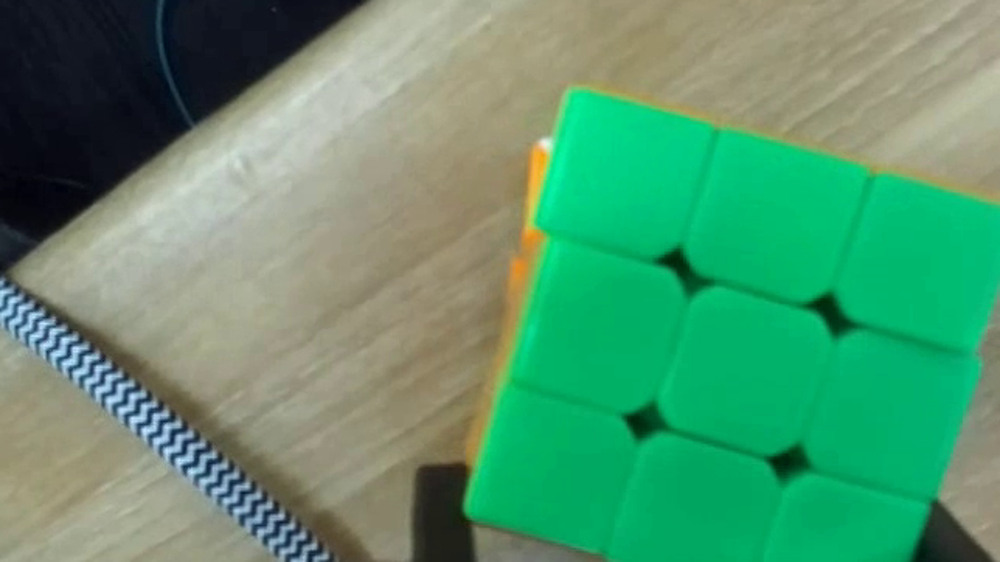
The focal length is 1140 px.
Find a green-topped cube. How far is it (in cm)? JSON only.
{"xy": [696, 509], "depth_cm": 14.6}
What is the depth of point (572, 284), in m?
0.141
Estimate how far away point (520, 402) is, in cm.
14.4
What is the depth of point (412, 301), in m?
0.199
